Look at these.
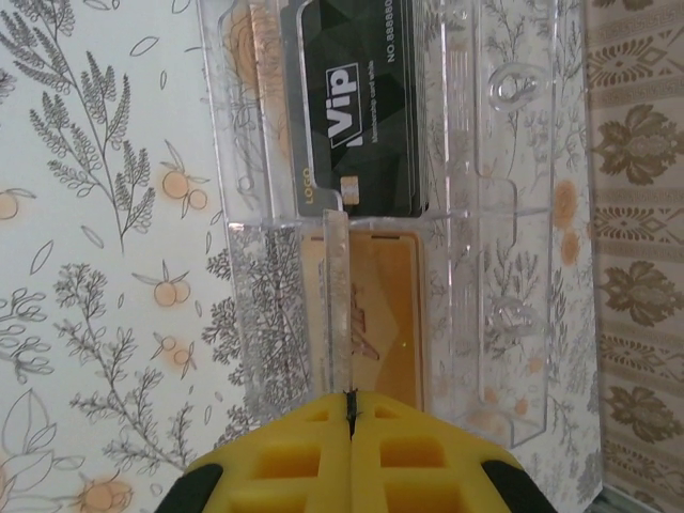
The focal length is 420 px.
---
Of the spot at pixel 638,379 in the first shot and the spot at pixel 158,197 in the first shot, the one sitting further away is the spot at pixel 638,379 in the first shot.
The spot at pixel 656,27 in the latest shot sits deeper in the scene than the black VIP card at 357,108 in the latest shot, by sixteen centimetres.
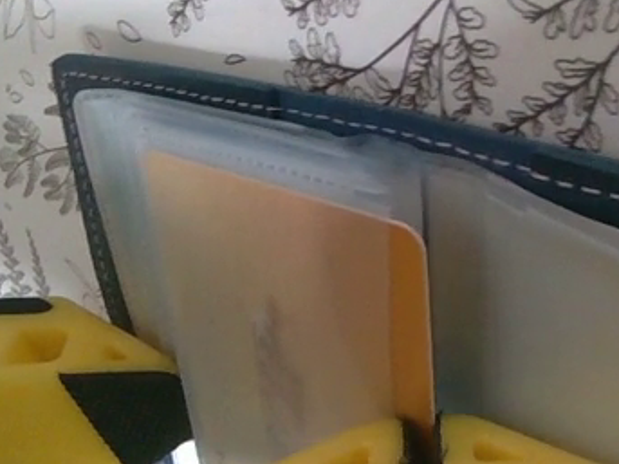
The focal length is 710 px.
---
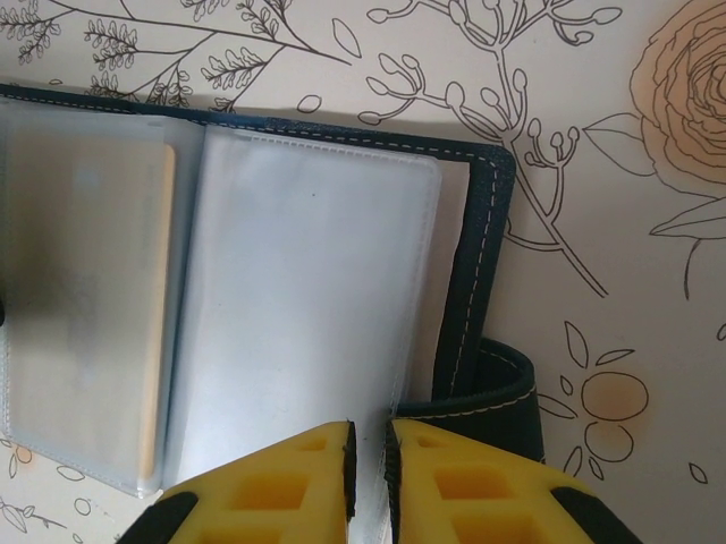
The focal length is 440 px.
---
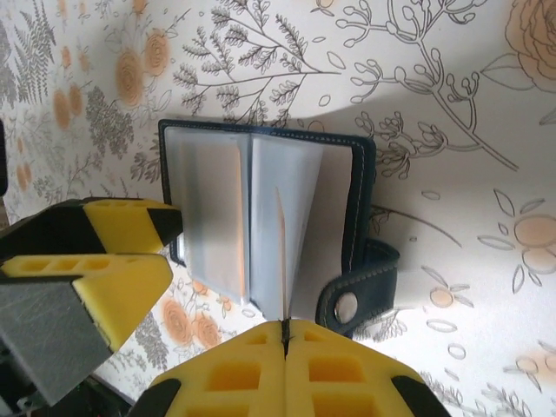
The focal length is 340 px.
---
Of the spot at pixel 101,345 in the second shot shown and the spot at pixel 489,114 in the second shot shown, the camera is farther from the spot at pixel 101,345 in the second shot shown.
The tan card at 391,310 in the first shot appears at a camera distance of seventeen centimetres.
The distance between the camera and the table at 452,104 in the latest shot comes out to twelve centimetres.
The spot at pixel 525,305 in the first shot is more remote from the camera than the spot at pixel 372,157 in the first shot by seventeen centimetres.
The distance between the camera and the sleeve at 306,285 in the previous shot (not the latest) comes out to ten centimetres.
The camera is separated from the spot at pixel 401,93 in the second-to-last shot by ten centimetres.
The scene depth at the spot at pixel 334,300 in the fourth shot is eleven centimetres.
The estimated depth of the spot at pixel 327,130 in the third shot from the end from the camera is nine centimetres.
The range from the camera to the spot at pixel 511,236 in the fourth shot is twelve centimetres.
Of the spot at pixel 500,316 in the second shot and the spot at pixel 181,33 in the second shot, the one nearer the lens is the spot at pixel 500,316 in the second shot.
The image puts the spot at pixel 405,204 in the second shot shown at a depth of eight centimetres.
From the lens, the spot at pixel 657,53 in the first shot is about thirty-three centimetres away.
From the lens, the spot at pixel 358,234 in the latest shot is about thirteen centimetres away.
